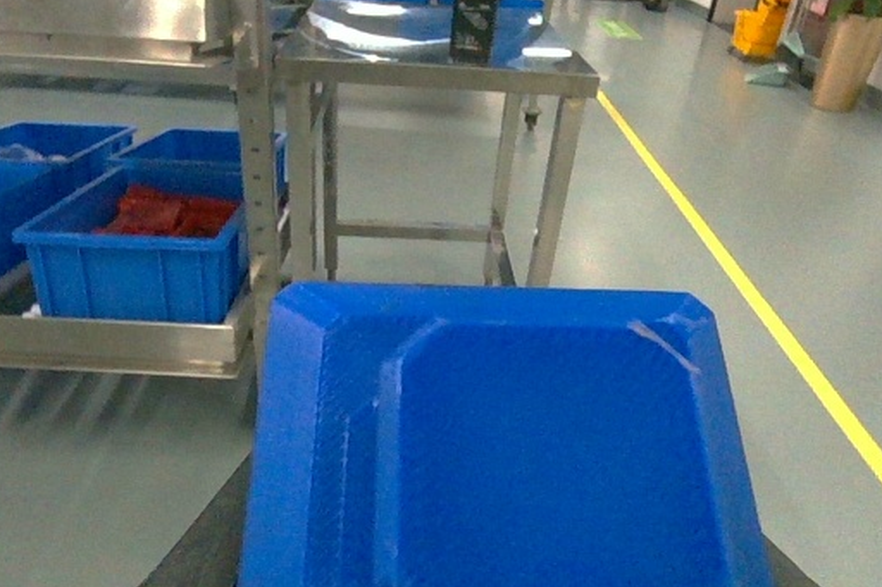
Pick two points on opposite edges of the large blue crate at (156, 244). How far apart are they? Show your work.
True size ≈ 38.4 cm
Edges: (16, 238), (246, 249)
Apparent size = √((246 − 16)² + (249 − 238)²) = 230 px
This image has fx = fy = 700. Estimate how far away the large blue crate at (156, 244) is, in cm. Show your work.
Distance = focal length × true size / apparent size = 700 × 38.4 / 230 = 116.9 cm
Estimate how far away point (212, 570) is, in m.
0.07
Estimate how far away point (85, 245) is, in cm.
116.2
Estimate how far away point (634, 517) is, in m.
0.06
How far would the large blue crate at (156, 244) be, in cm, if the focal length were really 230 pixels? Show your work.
Distance = focal length × true size / apparent size = 230 × 38.4 / 230 = 38.4 cm
